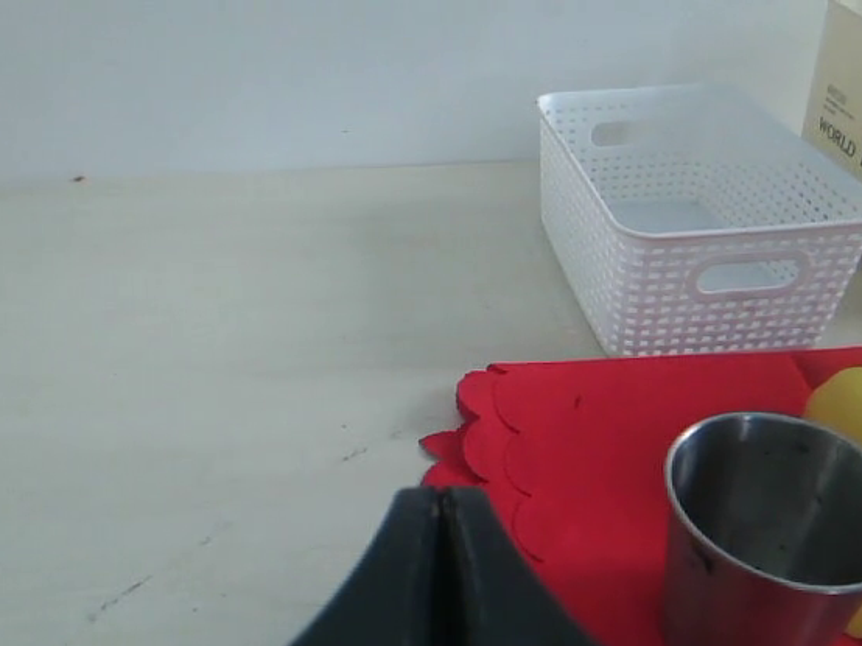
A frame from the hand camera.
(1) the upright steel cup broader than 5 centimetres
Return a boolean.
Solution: True
